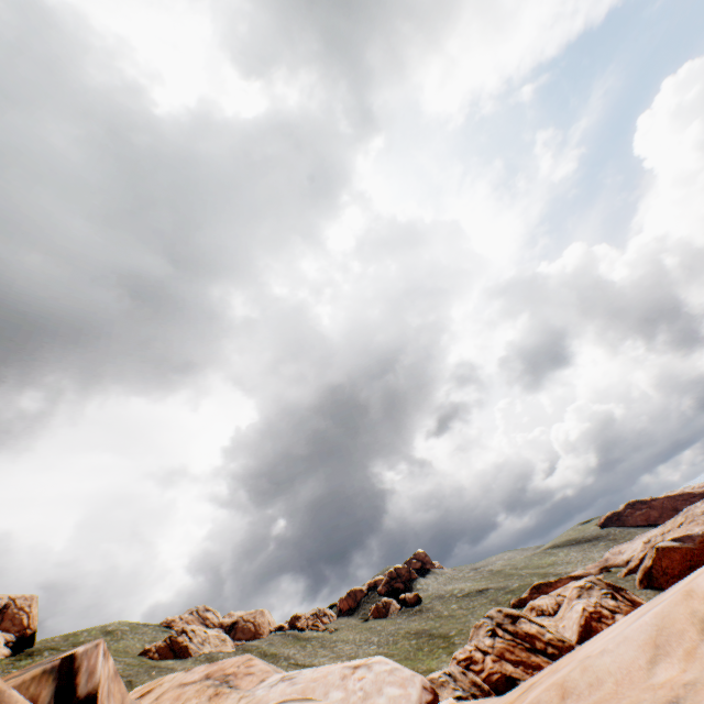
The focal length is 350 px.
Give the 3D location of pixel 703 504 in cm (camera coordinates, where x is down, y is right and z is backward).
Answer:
(3319, 7657, -7669)

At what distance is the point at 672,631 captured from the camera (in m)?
2.64

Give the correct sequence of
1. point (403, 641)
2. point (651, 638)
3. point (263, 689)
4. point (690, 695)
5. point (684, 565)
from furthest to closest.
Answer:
point (403, 641), point (684, 565), point (263, 689), point (651, 638), point (690, 695)

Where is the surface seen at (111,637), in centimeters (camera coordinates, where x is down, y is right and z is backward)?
(6315, -5317, -7788)

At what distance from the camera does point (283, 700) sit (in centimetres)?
808

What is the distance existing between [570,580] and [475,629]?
32.2 meters

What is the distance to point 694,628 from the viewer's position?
8.35 feet

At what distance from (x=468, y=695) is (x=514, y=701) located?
4145 centimetres

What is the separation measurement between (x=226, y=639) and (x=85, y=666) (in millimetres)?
87145

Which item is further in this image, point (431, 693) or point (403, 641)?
point (403, 641)

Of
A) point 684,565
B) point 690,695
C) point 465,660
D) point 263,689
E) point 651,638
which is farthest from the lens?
point 684,565

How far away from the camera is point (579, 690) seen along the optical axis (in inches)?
107

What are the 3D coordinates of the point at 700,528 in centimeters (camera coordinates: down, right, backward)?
(2802, 5526, -5588)

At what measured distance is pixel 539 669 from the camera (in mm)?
40656

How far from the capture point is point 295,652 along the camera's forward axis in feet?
219

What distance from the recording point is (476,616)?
6825cm

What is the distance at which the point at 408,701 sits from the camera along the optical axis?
605 inches

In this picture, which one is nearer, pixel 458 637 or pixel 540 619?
pixel 540 619

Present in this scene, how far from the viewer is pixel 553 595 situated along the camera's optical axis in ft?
199

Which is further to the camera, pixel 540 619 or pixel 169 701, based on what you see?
pixel 540 619

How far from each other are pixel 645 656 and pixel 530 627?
5844 centimetres

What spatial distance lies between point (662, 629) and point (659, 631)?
0.03 m

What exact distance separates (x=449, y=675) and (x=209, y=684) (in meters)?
29.1
